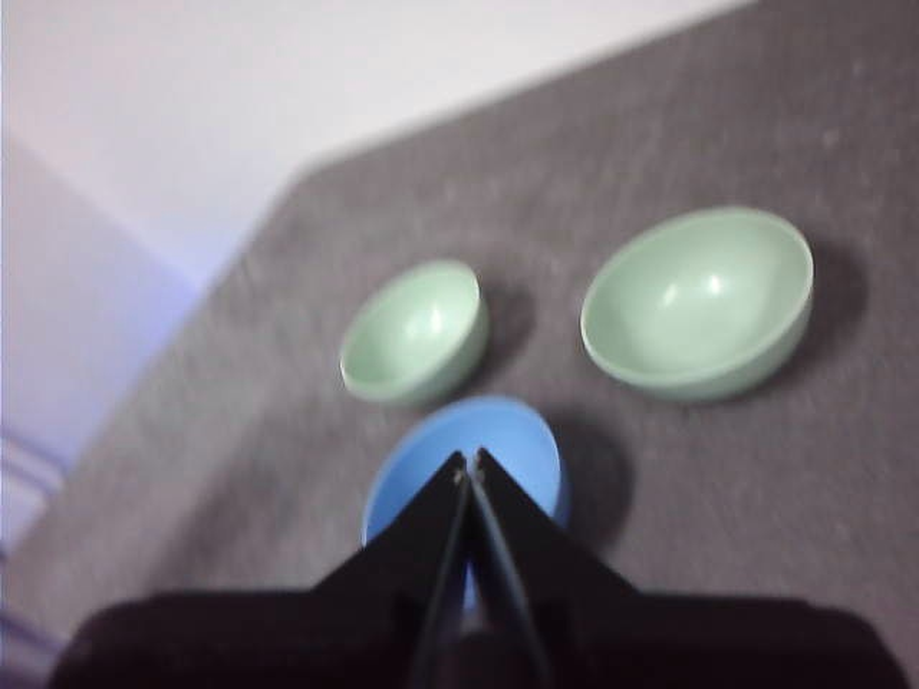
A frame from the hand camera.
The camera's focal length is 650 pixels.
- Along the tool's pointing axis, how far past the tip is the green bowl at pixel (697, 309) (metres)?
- 0.308m.
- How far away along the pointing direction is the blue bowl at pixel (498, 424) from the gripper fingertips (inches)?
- Approximately 10.3in.
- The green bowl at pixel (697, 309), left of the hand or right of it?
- Right!
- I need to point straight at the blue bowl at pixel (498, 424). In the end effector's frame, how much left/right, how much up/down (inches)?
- Shift 0.8in right and 5.2in down.
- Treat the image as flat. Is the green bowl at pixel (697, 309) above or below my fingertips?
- The green bowl at pixel (697, 309) appears above the fingertips in the image.
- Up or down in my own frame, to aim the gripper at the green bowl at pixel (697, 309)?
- The gripper should go down.
